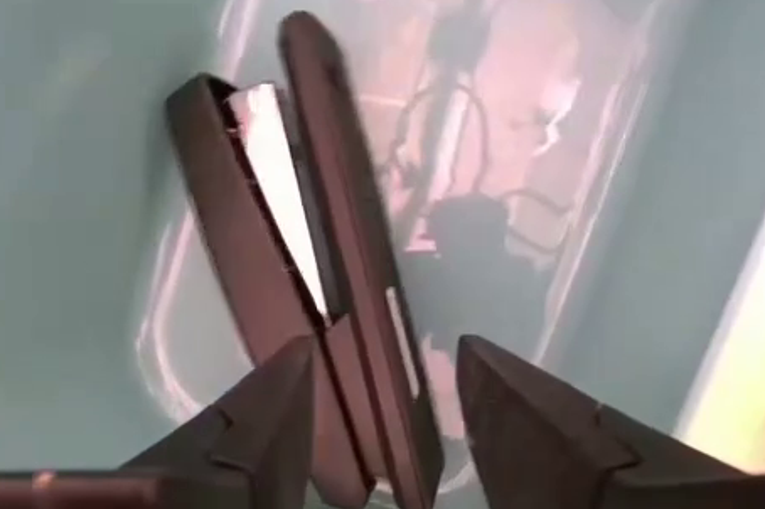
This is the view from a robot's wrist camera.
How far away from the fingertips is the black stapler at <374, 437> in millimeters?
My estimate: 68 mm.
